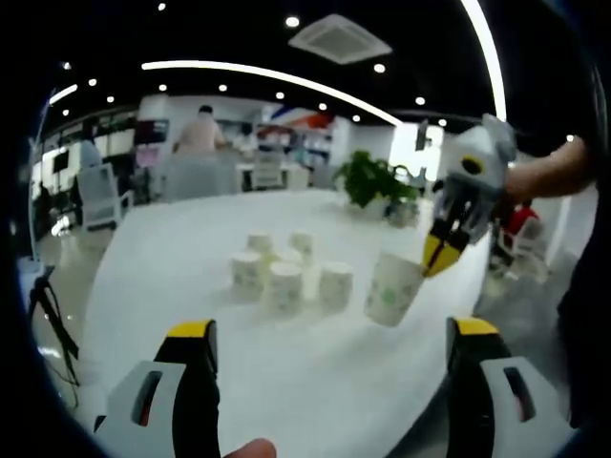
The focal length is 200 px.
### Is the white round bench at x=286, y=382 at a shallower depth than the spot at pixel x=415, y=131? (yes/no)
Yes.

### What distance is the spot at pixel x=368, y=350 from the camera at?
27 cm.

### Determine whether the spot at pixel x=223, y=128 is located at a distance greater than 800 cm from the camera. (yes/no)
No.

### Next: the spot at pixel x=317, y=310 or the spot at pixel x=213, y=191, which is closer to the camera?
The spot at pixel x=317, y=310.

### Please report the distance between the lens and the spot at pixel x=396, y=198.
88 cm.

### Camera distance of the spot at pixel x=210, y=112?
188 cm.

